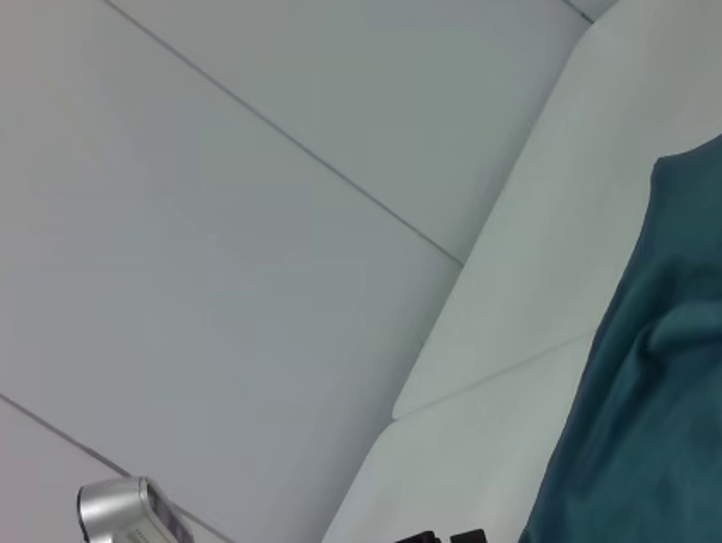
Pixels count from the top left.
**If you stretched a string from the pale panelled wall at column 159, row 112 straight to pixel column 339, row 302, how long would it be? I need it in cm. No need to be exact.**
approx. 27cm

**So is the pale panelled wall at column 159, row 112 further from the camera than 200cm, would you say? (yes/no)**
no

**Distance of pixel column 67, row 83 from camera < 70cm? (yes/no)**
no

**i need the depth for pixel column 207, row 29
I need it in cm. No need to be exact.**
approx. 110cm

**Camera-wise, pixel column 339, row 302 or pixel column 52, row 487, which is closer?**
pixel column 52, row 487

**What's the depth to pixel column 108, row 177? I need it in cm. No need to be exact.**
approx. 102cm

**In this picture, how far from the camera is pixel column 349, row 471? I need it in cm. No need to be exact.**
approx. 103cm

